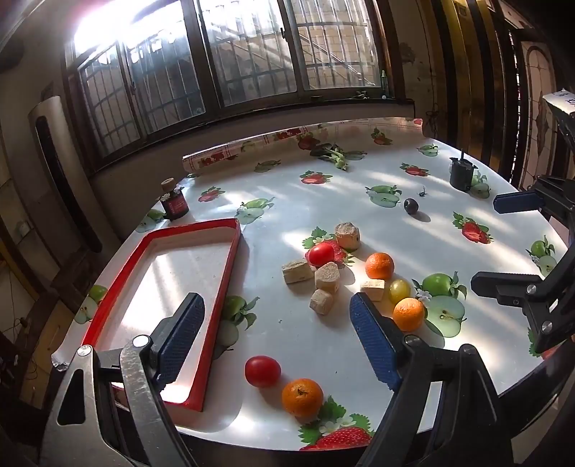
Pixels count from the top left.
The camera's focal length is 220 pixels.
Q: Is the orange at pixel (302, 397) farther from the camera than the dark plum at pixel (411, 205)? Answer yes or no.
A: no
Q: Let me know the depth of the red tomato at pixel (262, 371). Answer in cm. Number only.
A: 16.7
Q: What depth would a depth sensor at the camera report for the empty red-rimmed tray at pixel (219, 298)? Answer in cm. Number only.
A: 24.5
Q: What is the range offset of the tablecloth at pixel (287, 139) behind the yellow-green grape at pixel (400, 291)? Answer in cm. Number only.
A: 47.6
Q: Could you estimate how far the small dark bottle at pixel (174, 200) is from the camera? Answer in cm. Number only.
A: 47.4
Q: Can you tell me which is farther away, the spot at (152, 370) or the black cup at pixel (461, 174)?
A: black cup at pixel (461, 174)
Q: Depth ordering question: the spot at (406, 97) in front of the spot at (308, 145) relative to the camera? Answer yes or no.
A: no
